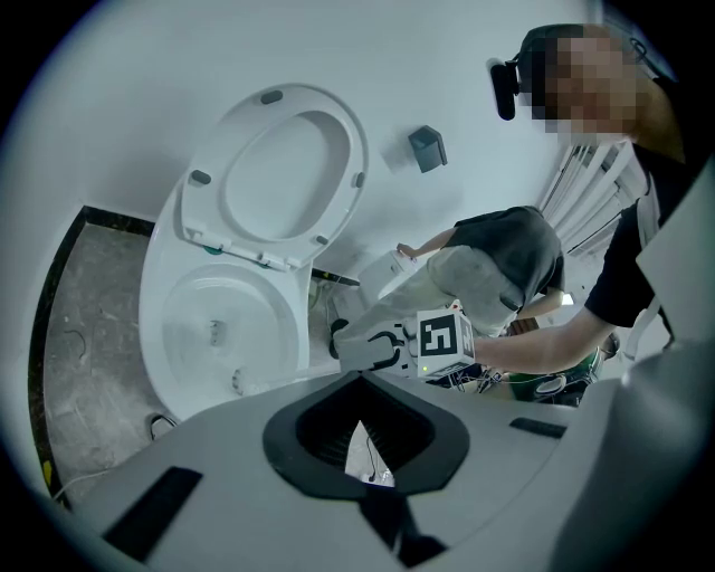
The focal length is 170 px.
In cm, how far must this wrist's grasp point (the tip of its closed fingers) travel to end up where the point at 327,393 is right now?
4.1

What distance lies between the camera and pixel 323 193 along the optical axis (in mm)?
387

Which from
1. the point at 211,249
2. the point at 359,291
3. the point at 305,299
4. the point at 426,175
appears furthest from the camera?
the point at 359,291

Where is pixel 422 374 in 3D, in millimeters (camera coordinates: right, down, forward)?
(86, 115, 194)

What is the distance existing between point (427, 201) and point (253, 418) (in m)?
1.162

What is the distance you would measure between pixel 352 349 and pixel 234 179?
39.8cm

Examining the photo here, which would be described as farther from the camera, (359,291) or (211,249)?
(359,291)

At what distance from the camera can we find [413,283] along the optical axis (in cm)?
71.4

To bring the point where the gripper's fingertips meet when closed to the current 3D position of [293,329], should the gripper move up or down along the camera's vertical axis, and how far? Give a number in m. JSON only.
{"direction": "down", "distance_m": 0.069}

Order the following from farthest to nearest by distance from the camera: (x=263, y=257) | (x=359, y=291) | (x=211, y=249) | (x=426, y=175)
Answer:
(x=359, y=291)
(x=426, y=175)
(x=263, y=257)
(x=211, y=249)

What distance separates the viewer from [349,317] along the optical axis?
4.096ft

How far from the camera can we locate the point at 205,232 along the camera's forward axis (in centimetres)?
28.8

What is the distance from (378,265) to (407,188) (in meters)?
0.517

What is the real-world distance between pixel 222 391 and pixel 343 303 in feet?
3.469

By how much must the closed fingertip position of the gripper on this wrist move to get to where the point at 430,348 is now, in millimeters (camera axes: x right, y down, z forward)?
(90, 29, 92)

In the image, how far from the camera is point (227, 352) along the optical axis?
41.7 cm

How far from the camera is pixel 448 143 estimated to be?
0.622 metres

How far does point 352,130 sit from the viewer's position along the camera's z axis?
0.294 m

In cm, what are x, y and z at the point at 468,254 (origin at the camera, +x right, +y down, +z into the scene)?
(39.8, -10.9, 52.6)

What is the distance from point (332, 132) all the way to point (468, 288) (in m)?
0.632

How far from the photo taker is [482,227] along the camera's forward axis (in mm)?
518

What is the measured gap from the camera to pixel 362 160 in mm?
357

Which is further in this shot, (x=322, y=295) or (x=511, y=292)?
(x=322, y=295)

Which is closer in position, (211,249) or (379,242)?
(211,249)

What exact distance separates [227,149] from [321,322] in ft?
3.480

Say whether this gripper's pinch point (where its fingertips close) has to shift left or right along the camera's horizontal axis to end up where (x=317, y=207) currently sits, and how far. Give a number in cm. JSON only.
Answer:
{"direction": "left", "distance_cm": 10.3}

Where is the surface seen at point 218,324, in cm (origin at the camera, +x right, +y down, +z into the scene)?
(-47.2, 13.6, 48.3)
